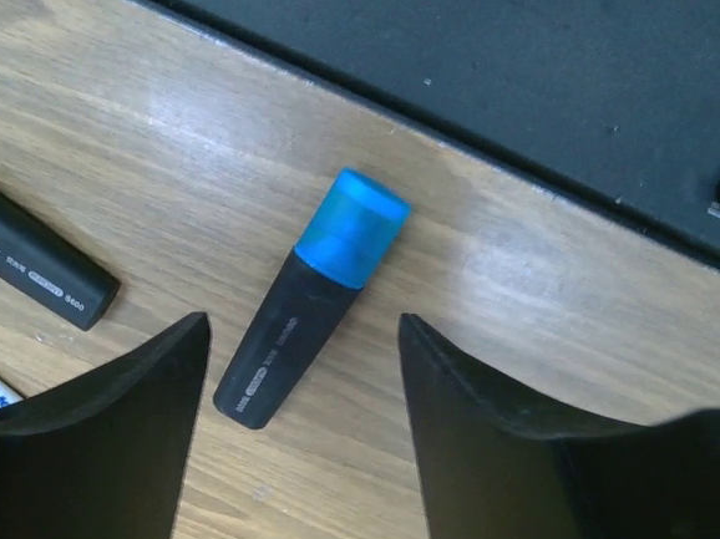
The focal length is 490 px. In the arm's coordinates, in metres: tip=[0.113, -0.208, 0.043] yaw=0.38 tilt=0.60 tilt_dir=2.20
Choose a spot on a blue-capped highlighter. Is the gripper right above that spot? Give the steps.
Blue-capped highlighter: at (361, 214)
Where the gripper would land: (314, 305)
Offset right in the picture ≈ 0.015 m
Offset up in the picture ≈ 0.032 m
Picture right, in the arm's axes = (cos(yaw), sin(yaw)) = (cos(0.38), sin(0.38)) = (0.929, 0.371)
Picture up, in the arm's axes = (-sin(yaw), cos(yaw)) = (-0.371, 0.929)
Move = offset right × picture right + offset up × picture up = 0.015 × (0.929, 0.371) + 0.032 × (-0.371, 0.929) = (0.002, 0.035) m
Goal = tip + move = (0.113, -0.208) + (0.002, 0.035) = (0.115, -0.173) m
Length of the move = √(0.002² + 0.035²) = 0.035 m
Lined up (within 0.02 m)? 0.035 ≥ 0.02, so no
